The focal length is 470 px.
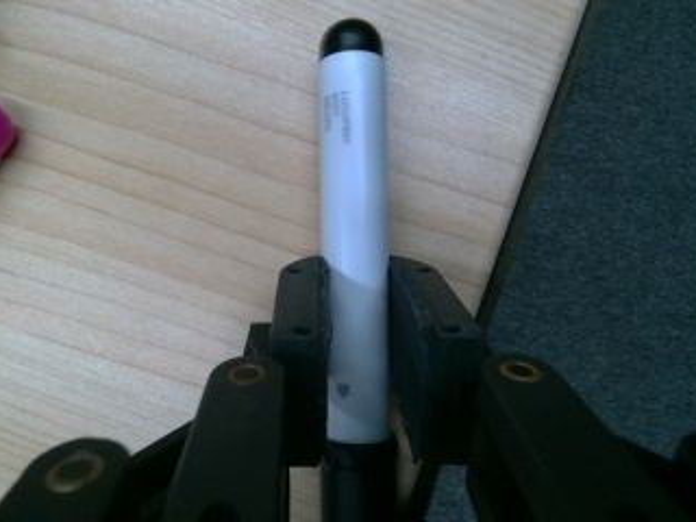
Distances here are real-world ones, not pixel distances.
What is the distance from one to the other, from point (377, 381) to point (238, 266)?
0.146 feet

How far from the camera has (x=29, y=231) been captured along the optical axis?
0.107 m

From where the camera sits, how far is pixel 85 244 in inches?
4.24

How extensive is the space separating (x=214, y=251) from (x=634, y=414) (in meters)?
0.846

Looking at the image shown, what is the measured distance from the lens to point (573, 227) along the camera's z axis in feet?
2.521

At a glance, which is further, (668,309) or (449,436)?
(668,309)

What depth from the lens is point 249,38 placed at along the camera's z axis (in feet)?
0.367

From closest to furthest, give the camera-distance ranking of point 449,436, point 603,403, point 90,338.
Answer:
point 449,436 → point 90,338 → point 603,403

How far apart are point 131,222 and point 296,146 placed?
0.142ft

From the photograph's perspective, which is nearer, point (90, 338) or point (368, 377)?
point (368, 377)

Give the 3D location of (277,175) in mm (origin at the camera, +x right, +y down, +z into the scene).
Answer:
(-17, -20, 111)

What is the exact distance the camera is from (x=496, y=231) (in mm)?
114

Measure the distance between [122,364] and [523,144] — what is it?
0.354ft

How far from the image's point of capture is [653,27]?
2.599ft

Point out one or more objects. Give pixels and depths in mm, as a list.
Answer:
- black-capped marker [353, 229]: 85 mm

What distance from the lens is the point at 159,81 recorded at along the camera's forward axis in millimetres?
110

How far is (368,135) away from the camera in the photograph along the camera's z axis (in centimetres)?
8.5

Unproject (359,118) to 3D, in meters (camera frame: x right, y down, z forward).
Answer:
(0.002, -0.026, 0.085)
